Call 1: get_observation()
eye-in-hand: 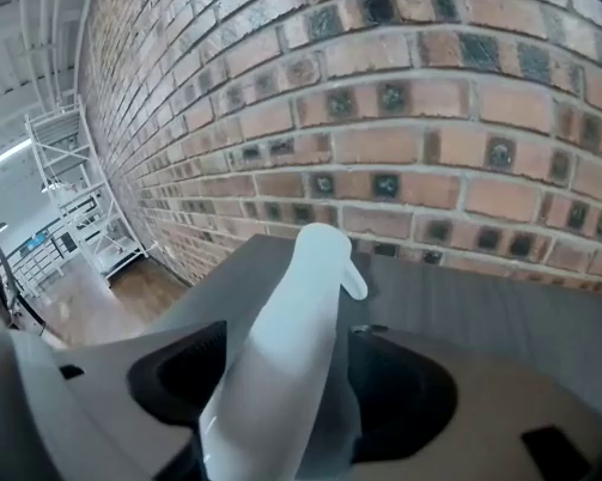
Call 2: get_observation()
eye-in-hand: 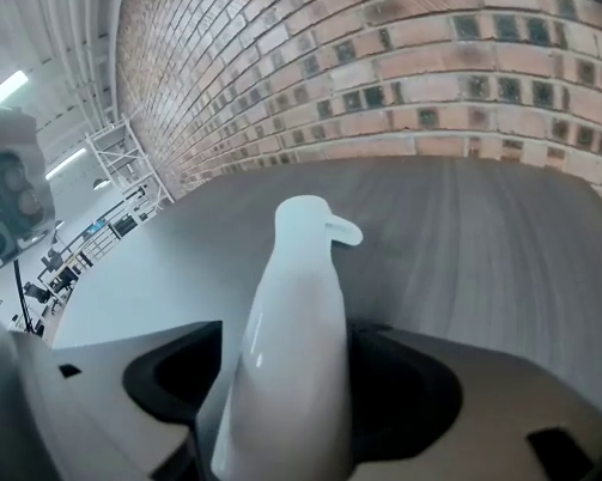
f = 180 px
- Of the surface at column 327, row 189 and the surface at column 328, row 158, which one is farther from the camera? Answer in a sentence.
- It would be the surface at column 328, row 158.
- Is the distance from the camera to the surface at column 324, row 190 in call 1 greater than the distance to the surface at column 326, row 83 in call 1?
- Yes
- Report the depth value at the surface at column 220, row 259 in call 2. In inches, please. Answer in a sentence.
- It's 9.4 inches away.
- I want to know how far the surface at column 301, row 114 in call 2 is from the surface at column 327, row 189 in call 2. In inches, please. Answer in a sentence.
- It's about 13.4 inches.
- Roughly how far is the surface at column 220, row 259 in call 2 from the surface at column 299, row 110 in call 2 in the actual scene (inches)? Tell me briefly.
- Just about 19.0 inches.
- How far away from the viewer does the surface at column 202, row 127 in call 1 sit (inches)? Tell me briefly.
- 13.5 inches from the camera.
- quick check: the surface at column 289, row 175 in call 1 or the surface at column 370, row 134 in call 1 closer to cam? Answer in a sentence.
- The surface at column 370, row 134 in call 1 is closer to the camera.
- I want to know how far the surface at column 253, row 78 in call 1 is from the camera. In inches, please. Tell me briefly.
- Around 9.3 inches.
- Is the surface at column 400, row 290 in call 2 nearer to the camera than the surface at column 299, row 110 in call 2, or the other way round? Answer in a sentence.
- I'd say the surface at column 400, row 290 in call 2.
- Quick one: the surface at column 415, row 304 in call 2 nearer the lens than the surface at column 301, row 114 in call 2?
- Yes
